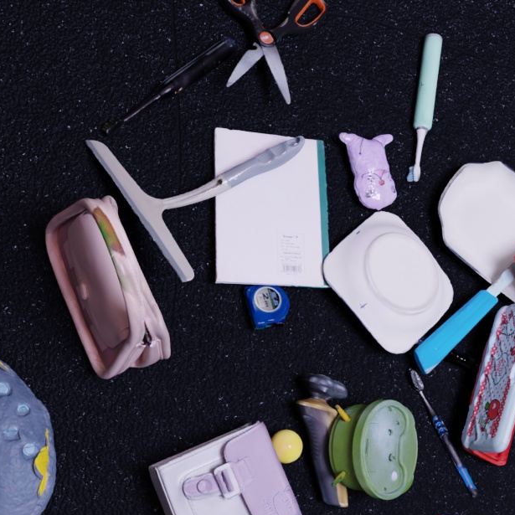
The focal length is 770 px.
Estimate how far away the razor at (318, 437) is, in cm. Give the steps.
Edge pixels: (323, 374), (325, 503)
Actual size across the view: about 15.7 cm
Apparent size = sqrt((325 - 323)^2 + (503 - 374)^2) = 129 px
Depth = focal length * actual size / apparent size = 770 * 15.7 / 129 = 93.7 cm
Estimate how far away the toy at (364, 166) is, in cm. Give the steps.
Edge pixels: (379, 135), (379, 210)
Actual size across the view: about 10.1 cm
Apparent size = 210 - 135 = 75 px
Depth = focal length * actual size / apparent size = 770 * 10.1 / 75 = 103.7 cm
